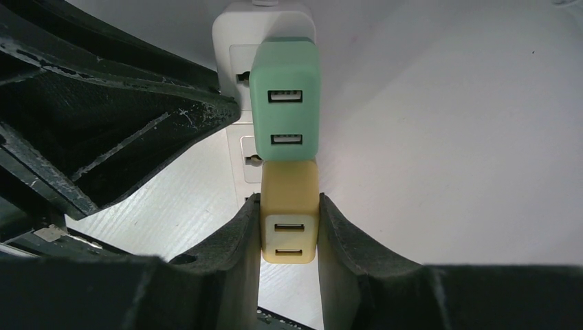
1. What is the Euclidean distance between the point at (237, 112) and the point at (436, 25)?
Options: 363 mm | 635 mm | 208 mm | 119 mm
119 mm
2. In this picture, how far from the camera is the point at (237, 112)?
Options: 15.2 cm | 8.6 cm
15.2 cm
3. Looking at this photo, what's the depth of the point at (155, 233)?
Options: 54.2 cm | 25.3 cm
25.3 cm
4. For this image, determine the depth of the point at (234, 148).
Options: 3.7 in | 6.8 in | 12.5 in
6.8 in
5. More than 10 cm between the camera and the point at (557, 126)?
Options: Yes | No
Yes
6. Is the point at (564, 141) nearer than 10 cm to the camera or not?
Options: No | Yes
No
